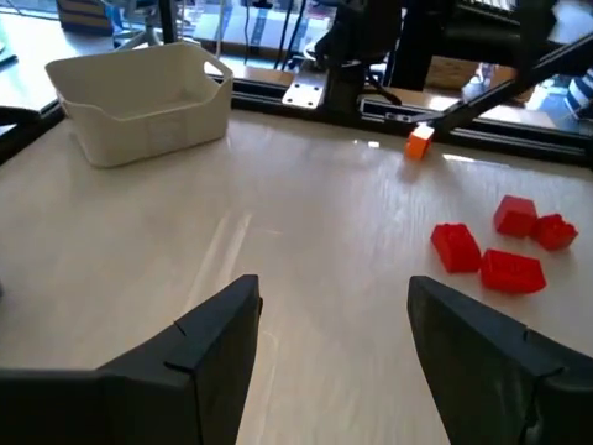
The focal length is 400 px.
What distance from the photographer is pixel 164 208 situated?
0.41 m

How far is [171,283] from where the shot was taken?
13.37 inches

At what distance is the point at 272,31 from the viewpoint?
3191 millimetres

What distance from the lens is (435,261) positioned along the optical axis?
0.39 m

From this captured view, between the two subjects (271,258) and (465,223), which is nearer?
(271,258)

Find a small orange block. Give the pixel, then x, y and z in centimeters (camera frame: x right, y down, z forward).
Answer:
(419, 146), at (15.8, -9.8, 51.9)

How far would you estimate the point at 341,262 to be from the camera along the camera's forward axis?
14.87 inches

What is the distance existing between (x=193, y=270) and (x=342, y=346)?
146mm

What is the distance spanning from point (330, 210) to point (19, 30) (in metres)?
3.88

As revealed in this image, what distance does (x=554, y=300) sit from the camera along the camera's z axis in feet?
1.20

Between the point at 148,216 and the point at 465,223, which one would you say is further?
the point at 465,223

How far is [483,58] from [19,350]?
0.90m

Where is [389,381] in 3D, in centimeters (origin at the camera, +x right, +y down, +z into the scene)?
(6.8, 11.6, 29.2)

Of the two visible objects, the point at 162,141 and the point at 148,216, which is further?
the point at 162,141

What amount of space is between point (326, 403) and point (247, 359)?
209mm

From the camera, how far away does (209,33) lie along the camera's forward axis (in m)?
3.10

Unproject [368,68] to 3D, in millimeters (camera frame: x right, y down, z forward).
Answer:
(98, -210, 551)

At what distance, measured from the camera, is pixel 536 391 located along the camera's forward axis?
55 millimetres
